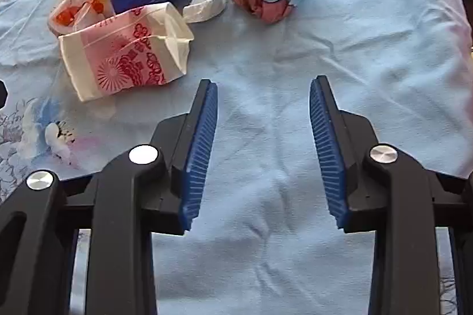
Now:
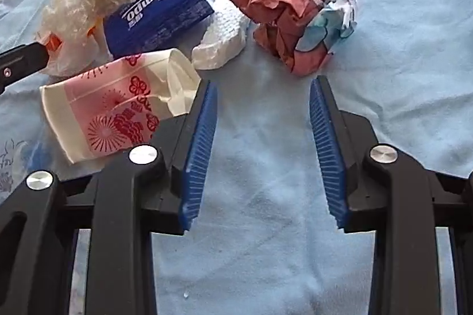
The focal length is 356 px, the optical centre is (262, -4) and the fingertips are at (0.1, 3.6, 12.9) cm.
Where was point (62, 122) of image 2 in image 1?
[76, 65]
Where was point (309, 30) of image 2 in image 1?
out of view
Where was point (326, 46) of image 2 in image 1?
out of view
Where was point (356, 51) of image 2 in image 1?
[312, 6]
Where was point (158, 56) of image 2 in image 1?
[157, 7]
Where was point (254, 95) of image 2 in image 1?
[232, 41]
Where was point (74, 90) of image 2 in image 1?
[88, 36]
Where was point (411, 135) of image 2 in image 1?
[356, 61]
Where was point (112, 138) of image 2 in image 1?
[117, 78]
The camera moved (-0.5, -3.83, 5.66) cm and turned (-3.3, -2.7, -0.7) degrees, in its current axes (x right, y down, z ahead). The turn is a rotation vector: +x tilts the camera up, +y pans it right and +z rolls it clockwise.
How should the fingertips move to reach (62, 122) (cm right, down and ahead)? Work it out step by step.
In image 1: (76, 65)
Lens distortion: too large to triangulate
Estimated depth ≈ 16.9 cm
Right of the camera ≈ -11.3 cm
Down from the camera ≈ 7.1 cm
Offset = (right, down, depth) - fingertips = (-11.3, 7.1, 16.9) - (0.1, 3.6, 12.9) = (-11.4, 3.5, 4.0) cm
Between the fingers? no
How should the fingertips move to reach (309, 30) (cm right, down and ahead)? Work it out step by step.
In image 1: out of view, so can't triangulate
Estimated depth ≈ 17.5 cm
Right of the camera = (x - centre x) · depth / focal length = (309 - 262) · 17.5 / 356 = 2.3 cm
Down from the camera = (y - centre y) · depth / focal length = (30 - (-4)) · 17.5 / 356 = 1.7 cm
Offset = (right, down, depth) - fingertips = (2.3, 1.7, 17.5) - (0.1, 3.6, 12.9) = (2.2, -1.9, 4.6) cm
Between the fingers? no
